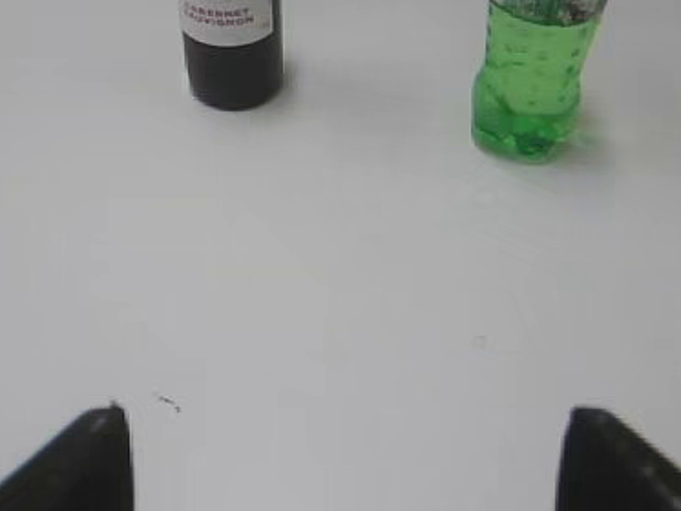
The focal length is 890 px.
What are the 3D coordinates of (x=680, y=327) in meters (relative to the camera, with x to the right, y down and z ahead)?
(0.164, 0.035, 0.439)

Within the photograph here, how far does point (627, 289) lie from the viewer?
45.5 cm

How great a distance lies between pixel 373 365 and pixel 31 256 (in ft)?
0.608

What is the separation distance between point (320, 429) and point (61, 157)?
23.2 centimetres

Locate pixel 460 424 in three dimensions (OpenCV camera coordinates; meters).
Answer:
(0.053, 0.075, 0.399)

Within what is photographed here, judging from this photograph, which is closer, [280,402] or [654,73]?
[280,402]

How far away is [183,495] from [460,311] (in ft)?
0.524

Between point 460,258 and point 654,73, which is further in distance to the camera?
point 654,73

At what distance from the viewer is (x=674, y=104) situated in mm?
561

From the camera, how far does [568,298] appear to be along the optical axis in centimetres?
45.0

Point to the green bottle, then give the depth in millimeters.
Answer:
(535, 8), 445 millimeters

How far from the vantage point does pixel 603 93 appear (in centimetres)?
56.7

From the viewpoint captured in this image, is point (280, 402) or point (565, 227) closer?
point (280, 402)

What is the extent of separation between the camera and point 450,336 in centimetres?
43.2

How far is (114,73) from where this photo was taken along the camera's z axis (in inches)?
22.31

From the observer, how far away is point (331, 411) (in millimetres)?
402

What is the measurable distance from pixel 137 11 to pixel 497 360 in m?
0.361

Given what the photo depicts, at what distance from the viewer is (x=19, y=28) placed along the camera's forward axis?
59.7cm
